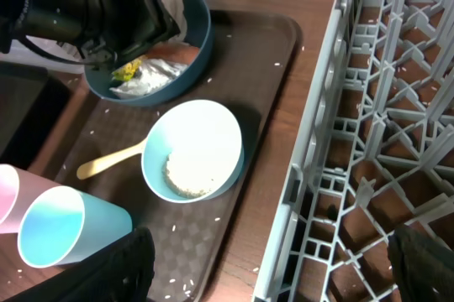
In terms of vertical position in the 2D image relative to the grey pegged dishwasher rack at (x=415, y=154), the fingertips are further down.
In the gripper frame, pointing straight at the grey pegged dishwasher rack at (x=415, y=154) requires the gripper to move down.
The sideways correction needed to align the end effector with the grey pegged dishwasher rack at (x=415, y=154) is 15 centimeters to the right.
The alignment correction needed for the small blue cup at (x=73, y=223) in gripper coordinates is 23 centimeters to the left and 14 centimeters down.
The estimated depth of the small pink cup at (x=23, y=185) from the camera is 30 centimeters.
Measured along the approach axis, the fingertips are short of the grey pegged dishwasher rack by 18 centimeters.
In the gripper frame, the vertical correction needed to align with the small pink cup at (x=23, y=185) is 9 centimeters down.
